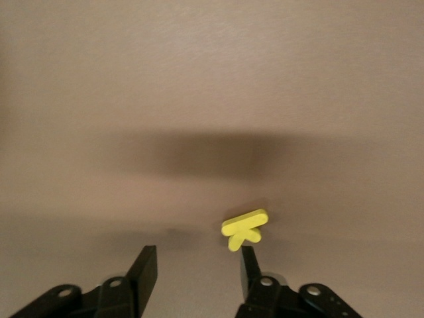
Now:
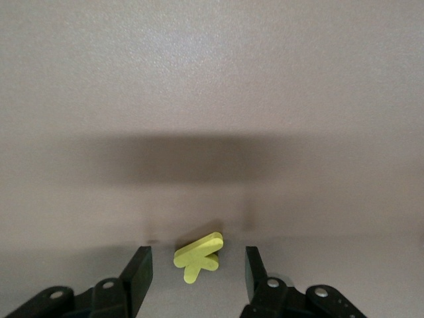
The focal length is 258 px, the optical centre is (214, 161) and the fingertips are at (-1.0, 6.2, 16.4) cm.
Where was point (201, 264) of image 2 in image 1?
[245, 235]
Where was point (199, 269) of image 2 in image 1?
[243, 239]
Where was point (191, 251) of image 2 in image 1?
[237, 222]
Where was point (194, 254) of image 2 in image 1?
[240, 225]
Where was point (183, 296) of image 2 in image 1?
[226, 261]
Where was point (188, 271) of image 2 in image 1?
[233, 240]
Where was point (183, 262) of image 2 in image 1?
[229, 231]
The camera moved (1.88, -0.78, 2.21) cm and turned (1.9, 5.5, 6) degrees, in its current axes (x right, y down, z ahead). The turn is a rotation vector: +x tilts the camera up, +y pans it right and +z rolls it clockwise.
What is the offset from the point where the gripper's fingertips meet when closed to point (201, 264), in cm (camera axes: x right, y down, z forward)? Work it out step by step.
In image 1: (245, 235)
Lens distortion: small
Without the rotation = (245, 235) rotated by (-1.9, -5.5, -6) degrees = (228, 241)
Parallax in x = 228 − 201 = 27 px
Pixels from centre = 228 − 214 = 14 px
Depth = (focal length × move right − pixels from centre × move ahead) / parallax = (258 × 1.88 − 14 × 2.21) / 27 = (485.04 − 30.94) / 27 = 454.1 / 27 = 16.8 cm
Right of the camera = (x − centre x) × depth / focal length = (201 − 214) × 16.8 / 258 = -0.8 cm
Down from the camera = (y − centre y) × depth / focal length = (264 − 161) × 16.8 / 258 = 6.7 cm
Offset = (right, down, depth) − fingertips = (-0.8, 6.7, 16.8) − (-1.0, 6.2, 16.4) = (0.2, 0.5, 0.4) cm
Would closing now pinch that exact spot? yes
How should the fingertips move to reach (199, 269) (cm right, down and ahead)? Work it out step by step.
In image 1: (243, 239)
Lens distortion: small
Without the rotation = (243, 239) rotated by (-1.9, -5.5, -6) degrees = (227, 246)
Parallax in x = 227 − 199 = 28 px
Pixels from centre = 227 − 214 = 13 px
Depth = (focal length × move right − pixels from centre × move ahead) / parallax = (258 × 1.88 − 13 × 2.21) / 28 = (485.04 − 28.73) / 28 = 456.31 / 28 = 16.3 cm
Right of the camera = (x − centre x) × depth / focal length = (199 − 214) × 16.3 / 258 = -0.9 cm
Down from the camera = (y − centre y) × depth / focal length = (269 − 161) × 16.3 / 258 = 6.8 cm
Offset = (right, down, depth) − fingertips = (-0.9, 6.8, 16.3) − (-1.0, 6.2, 16.4) = (0.1, 0.6, -0.1) cm
Would closing now pinch that exact spot? yes
